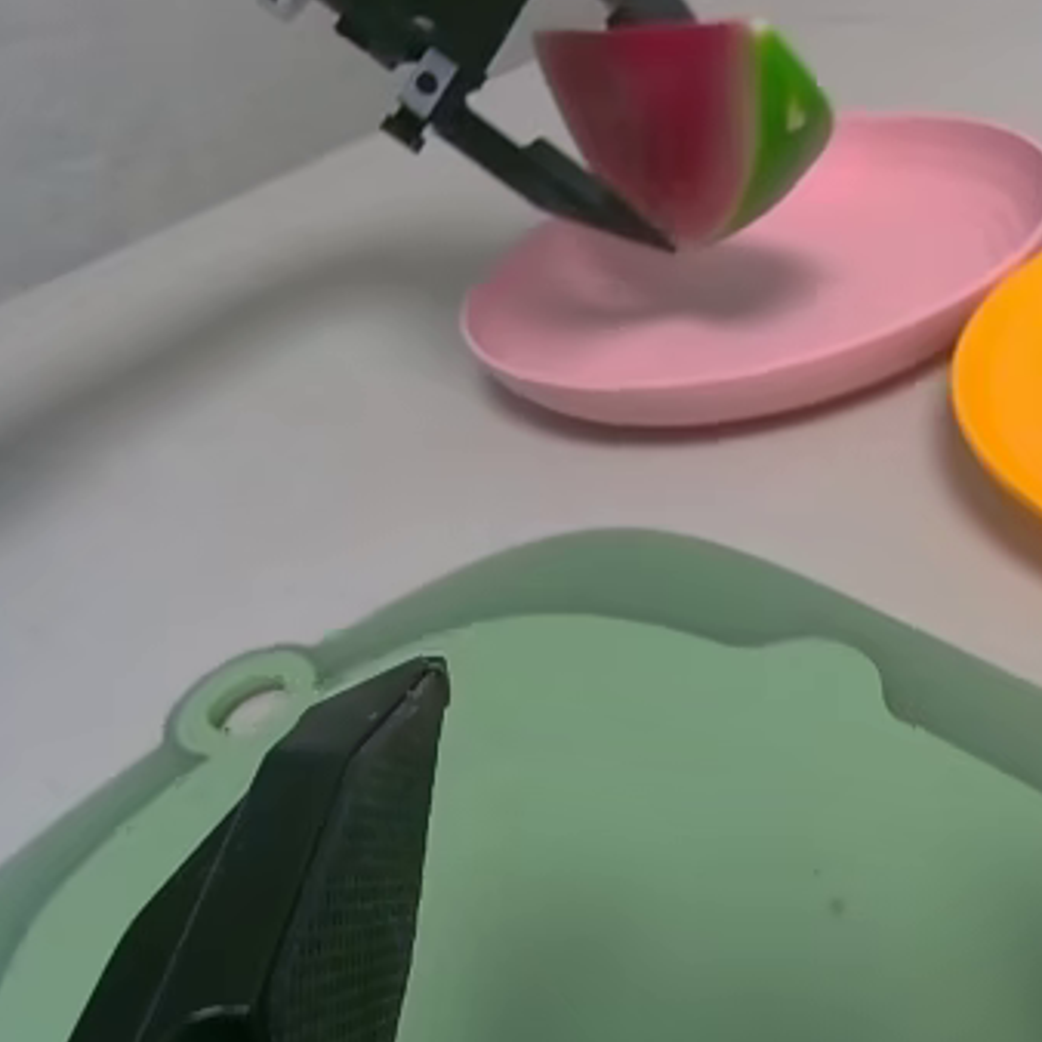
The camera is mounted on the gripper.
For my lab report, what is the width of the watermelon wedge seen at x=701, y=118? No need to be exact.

Just about 67 mm.

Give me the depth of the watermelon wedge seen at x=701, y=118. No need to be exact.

It's 325 mm away.

